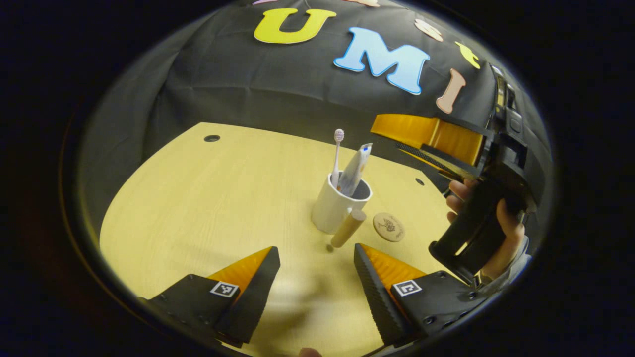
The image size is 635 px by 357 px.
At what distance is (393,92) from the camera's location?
20.38 inches

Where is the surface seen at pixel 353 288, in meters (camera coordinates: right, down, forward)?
(0.058, 0.195, 0.199)

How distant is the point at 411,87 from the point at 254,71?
0.663 m

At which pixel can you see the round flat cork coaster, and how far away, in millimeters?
(388,227), 347 millimeters

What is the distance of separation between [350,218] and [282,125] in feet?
1.804

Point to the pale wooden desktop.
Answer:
(198, 208)

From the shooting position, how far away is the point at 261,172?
372mm

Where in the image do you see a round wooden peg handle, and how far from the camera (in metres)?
(349, 229), 0.205 metres

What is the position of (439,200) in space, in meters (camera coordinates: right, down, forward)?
(0.581, 0.093, 0.593)

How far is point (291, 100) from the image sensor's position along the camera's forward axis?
0.540 m

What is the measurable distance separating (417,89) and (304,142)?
598 mm

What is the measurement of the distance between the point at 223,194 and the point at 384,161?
0.675m

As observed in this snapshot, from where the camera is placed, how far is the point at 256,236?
0.233 meters

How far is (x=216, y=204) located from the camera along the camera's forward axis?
0.254 m

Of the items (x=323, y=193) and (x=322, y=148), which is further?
(x=322, y=148)

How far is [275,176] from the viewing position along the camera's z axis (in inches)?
14.79

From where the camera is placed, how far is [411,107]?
56.0cm

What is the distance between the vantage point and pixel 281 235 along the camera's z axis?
25.2cm

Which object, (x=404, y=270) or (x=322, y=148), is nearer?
(x=404, y=270)

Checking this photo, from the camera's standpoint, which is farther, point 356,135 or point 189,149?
point 356,135
